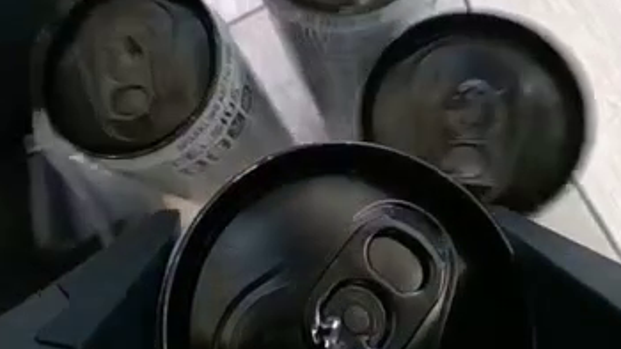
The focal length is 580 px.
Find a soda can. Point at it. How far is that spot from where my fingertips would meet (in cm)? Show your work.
Where the fingertips would meet: pixel (335, 233), depth ≈ 10.9 cm
Soda can: pixel (155, 101), depth ≈ 15.5 cm
Forward = object depth − fingertip depth = 15.5 − 10.9 = 4.6 cm
Right of the fingertips ≈ -4.4 cm
Down from the fingertips ≈ -2.8 cm
Straight-line distance = √(forward² + right² + down²) = √(4.6² + (-4.4)² + (-2.8)²) = 7.0 cm
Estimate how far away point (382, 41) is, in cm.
16.2
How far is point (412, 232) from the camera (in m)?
0.09
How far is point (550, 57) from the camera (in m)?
0.14
